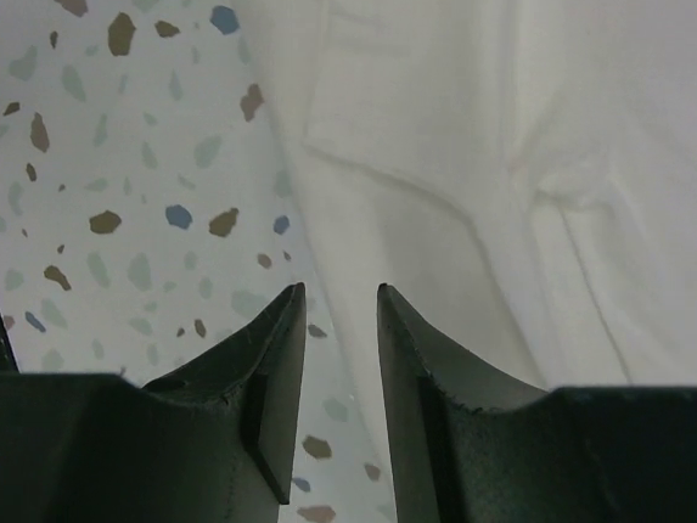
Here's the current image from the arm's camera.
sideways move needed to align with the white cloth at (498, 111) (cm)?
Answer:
6.8 cm right
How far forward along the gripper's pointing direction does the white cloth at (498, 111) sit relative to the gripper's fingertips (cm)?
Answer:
9.4 cm
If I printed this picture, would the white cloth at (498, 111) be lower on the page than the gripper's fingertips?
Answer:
no
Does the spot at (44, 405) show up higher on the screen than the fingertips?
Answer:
no
